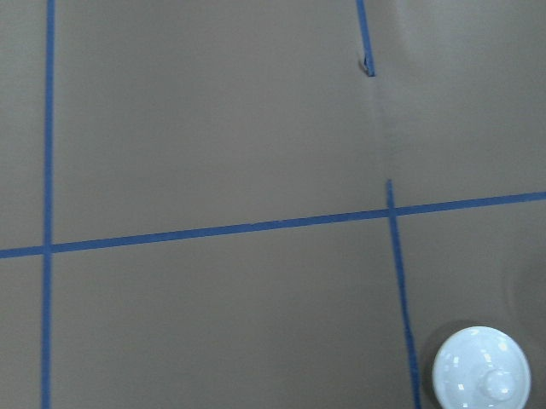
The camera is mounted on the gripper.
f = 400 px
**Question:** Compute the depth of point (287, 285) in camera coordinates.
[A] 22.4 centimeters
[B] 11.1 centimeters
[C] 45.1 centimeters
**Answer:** [C]

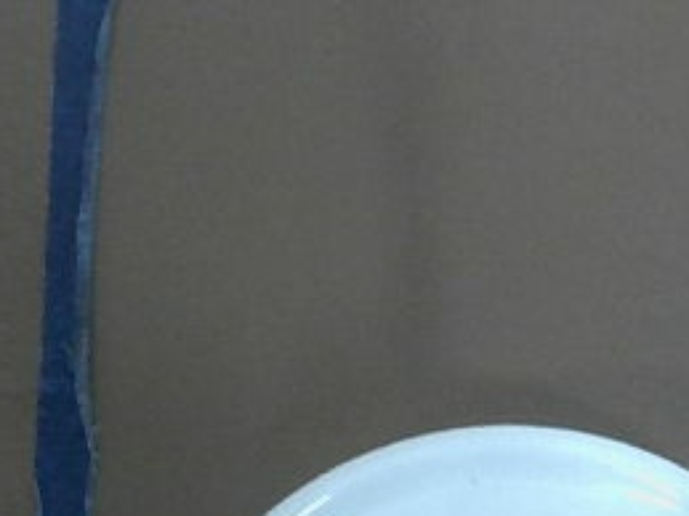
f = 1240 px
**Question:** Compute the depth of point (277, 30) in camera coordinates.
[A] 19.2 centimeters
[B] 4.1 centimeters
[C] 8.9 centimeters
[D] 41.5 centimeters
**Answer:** [A]

